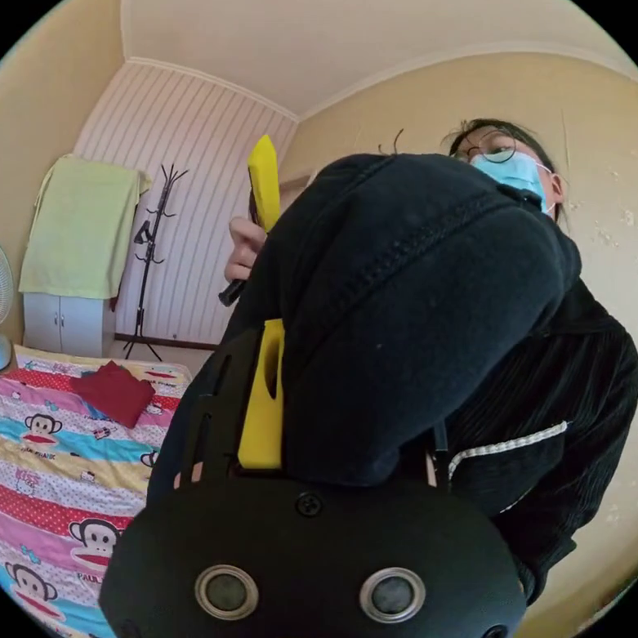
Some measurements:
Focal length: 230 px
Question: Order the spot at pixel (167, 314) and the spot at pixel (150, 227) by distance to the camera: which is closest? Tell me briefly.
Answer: It looks like the spot at pixel (150, 227) is nearer.

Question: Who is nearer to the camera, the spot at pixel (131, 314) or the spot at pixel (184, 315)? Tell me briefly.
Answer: Pretty sure it's the spot at pixel (131, 314).

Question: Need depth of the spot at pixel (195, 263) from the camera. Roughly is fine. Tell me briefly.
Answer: The camera is 2.7 metres from the spot at pixel (195, 263).

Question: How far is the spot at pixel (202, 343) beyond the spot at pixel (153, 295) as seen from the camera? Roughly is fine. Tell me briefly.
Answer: 0.6 metres.

